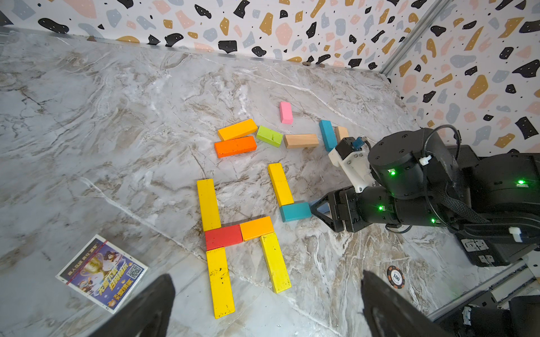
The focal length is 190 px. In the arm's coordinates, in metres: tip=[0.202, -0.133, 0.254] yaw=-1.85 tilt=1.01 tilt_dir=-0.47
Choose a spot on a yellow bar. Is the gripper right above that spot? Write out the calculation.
Yellow bar: pixel (218, 270)
Going straight down, the gripper lands at: (222, 286)
Offset right in the image ≈ -0.009 m
Offset up in the image ≈ 0.020 m
Image right, in the arm's axes = (cos(yaw), sin(yaw)) = (cos(-1.85), sin(-1.85)) = (-0.276, -0.961)
Image up, in the arm's axes = (-sin(yaw), cos(yaw)) = (0.961, -0.276)
Move = offset right × image right + offset up × image up = -0.009 × (-0.276, -0.961) + 0.020 × (0.961, -0.276) = (0.022, 0.003) m
Target = tip + move = (0.202, -0.133) + (0.022, 0.003) = (0.224, -0.130) m
Length of the move = √(0.022² + 0.003²) = 0.022 m
Lined up (within 0.02 m)? 0.022 ≥ 0.02, so no
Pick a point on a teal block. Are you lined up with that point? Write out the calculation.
Teal block: pixel (293, 212)
Going straight down, the gripper lands at: (222, 286)
Offset right in the image ≈ 0.124 m
Offset up in the image ≈ 0.121 m
Image right, in the arm's axes = (cos(yaw), sin(yaw)) = (cos(-1.85), sin(-1.85)) = (-0.276, -0.961)
Image up, in the arm's axes = (-sin(yaw), cos(yaw)) = (0.961, -0.276)
Move = offset right × image right + offset up × image up = 0.124 × (-0.276, -0.961) + 0.121 × (0.961, -0.276) = (0.082, -0.153) m
Target = tip + move = (0.202, -0.133) + (0.082, -0.153) = (0.284, -0.286) m
Length of the move = √(0.082² + (-0.153)²) = 0.174 m
Lined up (within 0.02 m)? 0.174 ≥ 0.02, so no
